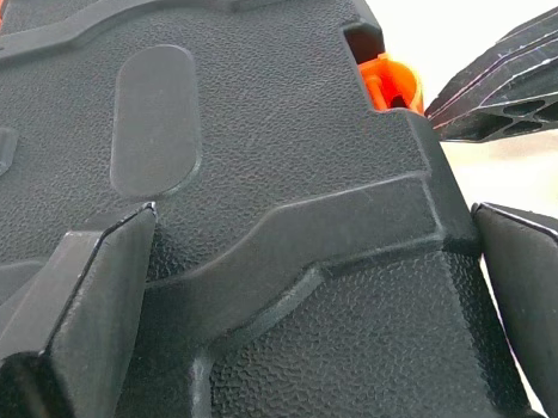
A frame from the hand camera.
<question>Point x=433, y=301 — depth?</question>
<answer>That's 0.089 metres.</answer>
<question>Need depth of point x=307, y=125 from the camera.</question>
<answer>Estimated at 0.113 metres.</answer>
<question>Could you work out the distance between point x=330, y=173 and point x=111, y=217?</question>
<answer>roughly 0.048 metres</answer>
